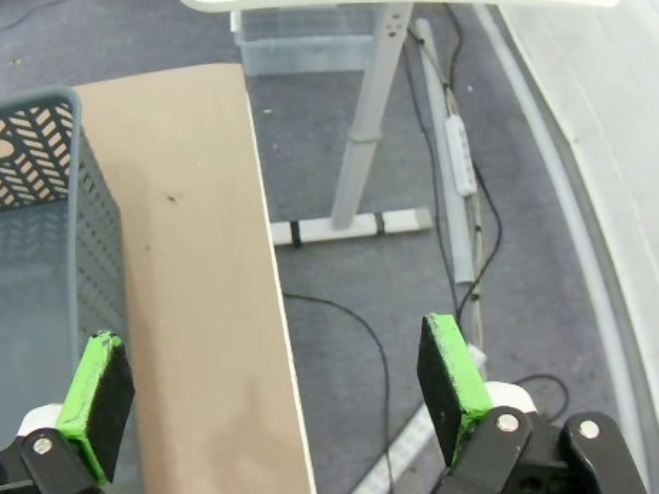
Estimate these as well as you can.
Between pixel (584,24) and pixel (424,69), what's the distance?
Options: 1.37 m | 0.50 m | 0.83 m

0.50 m

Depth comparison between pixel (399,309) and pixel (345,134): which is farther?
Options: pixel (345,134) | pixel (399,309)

pixel (345,134)

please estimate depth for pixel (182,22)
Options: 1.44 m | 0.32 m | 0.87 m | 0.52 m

1.44 m

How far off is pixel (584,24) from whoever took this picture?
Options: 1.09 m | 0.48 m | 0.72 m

1.09 m

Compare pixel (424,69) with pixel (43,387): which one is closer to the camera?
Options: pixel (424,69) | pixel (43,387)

pixel (43,387)

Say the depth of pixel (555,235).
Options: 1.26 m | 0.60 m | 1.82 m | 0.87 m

1.26 m

